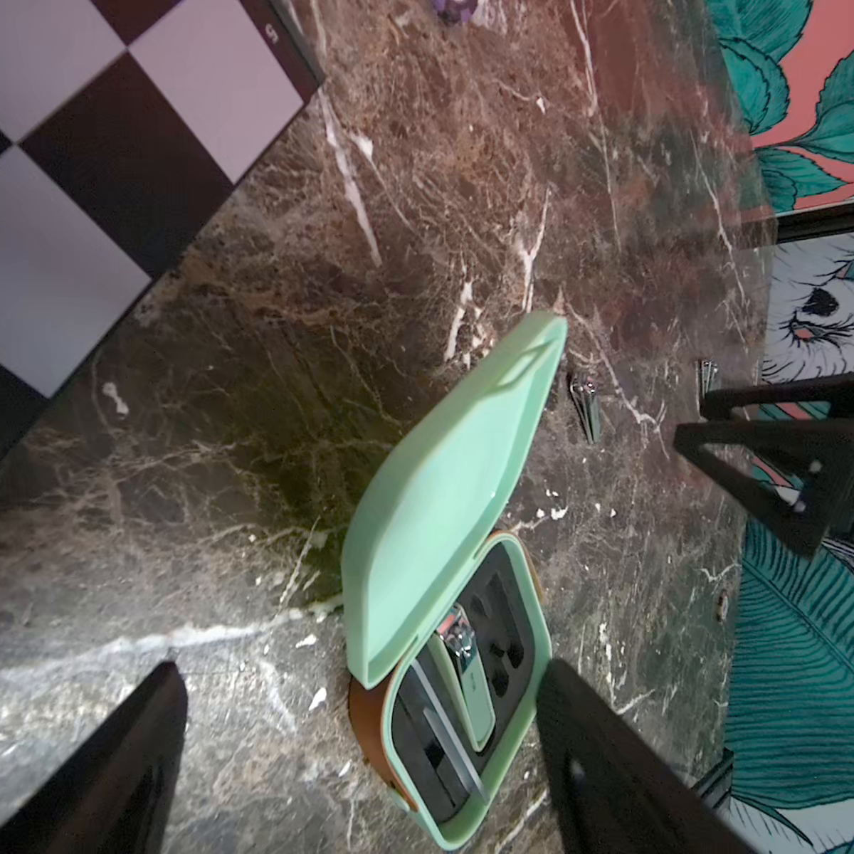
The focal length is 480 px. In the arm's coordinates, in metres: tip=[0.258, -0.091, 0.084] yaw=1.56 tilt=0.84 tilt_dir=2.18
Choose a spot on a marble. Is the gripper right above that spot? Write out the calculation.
Marble: at (514, 164)
Spot straight below the gripper: (205, 587)
Gap right in the picture ≈ 0.166 m
Gap up in the picture ≈ 0.168 m
Picture right, in the arm's axes = (cos(yaw), sin(yaw)) = (cos(1.56), sin(1.56)) = (0.011, 1.000)
Picture up, in the arm's axes = (-sin(yaw), cos(yaw)) = (-1.000, 0.011)
Move = gap right × picture right + gap up × picture up = 0.166 × (0.011, 1.000) + 0.168 × (-1.000, 0.011) = (-0.166, 0.168) m
Target = tip + move = (0.258, -0.091) + (-0.166, 0.168) = (0.092, 0.077) m
Length of the move = √((-0.166)² + 0.168²) = 0.236 m
Lined up (within 0.02 m)? 0.236 ≥ 0.02, so no
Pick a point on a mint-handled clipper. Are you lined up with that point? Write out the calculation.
Mint-handled clipper: at (452, 645)
Spot straight below the gripper: (205, 587)
Gap right in the picture ≈ 0.098 m
Gap up in the picture ≈ -0.042 m
Picture right, in the arm's axes = (cos(yaw), sin(yaw)) = (cos(1.56), sin(1.56)) = (0.011, 1.000)
Picture up, in the arm's axes = (-sin(yaw), cos(yaw)) = (-1.000, 0.011)
Move = gap right × picture right + gap up × picture up = 0.098 × (0.011, 1.000) + (-0.042) × (-1.000, 0.011) = (0.043, 0.098) m
Target = tip + move = (0.258, -0.091) + (0.043, 0.098) = (0.301, 0.007) m
Length of the move = √(0.043² + 0.098²) = 0.107 m
Lined up (within 0.02 m)? 0.107 ≥ 0.02, so no
